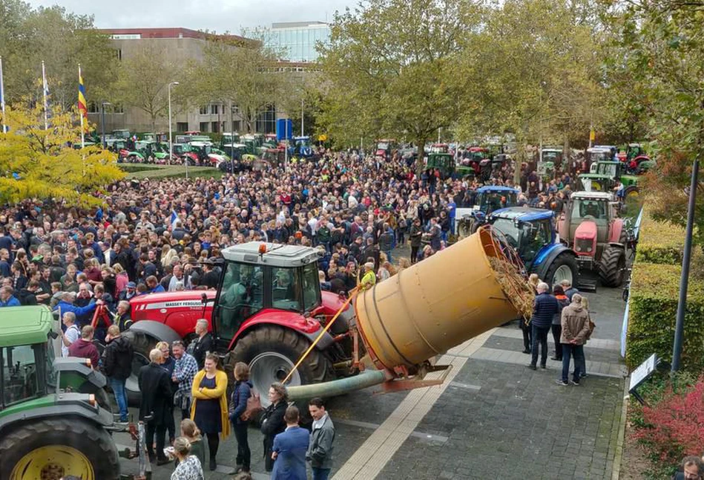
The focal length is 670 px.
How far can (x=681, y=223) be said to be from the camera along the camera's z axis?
12031 mm

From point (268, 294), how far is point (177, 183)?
67.3 ft

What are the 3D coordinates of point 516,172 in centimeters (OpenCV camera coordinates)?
(798, -329, 3250)

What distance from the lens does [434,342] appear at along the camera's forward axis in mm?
8445

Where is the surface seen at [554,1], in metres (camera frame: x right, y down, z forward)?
(11.74, -13.83, 38.91)

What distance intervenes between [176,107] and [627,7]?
5921cm

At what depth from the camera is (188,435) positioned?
6.68m

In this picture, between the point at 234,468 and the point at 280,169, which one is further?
the point at 280,169

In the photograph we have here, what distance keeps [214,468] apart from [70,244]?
8.02m

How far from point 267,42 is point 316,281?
181 ft

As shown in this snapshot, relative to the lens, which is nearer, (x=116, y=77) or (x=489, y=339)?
(x=489, y=339)

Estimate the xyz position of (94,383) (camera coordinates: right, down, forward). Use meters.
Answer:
(-3.24, 1.81, 8.44)

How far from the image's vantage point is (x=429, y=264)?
332 inches

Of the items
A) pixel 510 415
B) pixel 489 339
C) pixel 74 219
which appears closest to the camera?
pixel 510 415

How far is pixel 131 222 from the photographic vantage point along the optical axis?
20.0 meters

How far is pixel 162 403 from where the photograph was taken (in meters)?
8.10

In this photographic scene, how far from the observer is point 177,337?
1002 centimetres

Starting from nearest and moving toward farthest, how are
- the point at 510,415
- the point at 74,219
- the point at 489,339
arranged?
the point at 510,415
the point at 489,339
the point at 74,219

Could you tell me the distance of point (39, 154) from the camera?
74.9ft

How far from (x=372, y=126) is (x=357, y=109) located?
4.59 ft

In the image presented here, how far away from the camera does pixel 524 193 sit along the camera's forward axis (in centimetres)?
3053

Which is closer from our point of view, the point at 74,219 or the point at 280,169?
the point at 74,219

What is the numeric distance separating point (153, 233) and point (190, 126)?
61.3 meters
